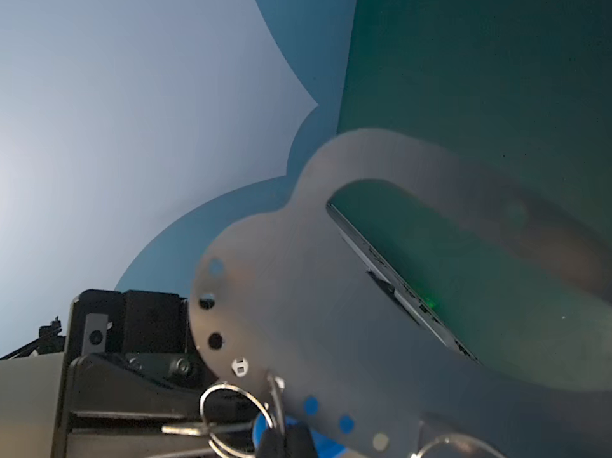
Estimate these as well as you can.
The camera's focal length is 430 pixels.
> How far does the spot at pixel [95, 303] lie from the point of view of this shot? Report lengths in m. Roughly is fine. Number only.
0.19
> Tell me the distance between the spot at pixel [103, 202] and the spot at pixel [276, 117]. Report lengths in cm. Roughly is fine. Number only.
31
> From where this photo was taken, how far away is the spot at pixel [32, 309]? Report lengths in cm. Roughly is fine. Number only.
69
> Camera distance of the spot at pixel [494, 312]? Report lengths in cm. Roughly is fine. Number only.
43
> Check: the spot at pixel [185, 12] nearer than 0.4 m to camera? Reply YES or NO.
NO
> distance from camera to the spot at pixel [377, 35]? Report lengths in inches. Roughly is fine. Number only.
23
